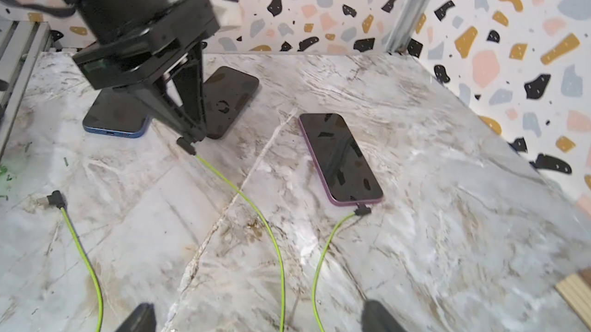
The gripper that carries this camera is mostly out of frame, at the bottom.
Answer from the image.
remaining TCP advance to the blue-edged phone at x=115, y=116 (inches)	11.5
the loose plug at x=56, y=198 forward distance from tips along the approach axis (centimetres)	17.8
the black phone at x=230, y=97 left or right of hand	left
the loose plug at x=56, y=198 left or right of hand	left
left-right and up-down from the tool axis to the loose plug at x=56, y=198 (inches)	left by 7.7 and down by 3.5
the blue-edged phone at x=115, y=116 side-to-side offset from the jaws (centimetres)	left by 18.2
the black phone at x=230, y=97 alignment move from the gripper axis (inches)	left by 1.8 and down by 2.4
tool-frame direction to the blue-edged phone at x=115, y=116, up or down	down
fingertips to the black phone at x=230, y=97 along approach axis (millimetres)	369
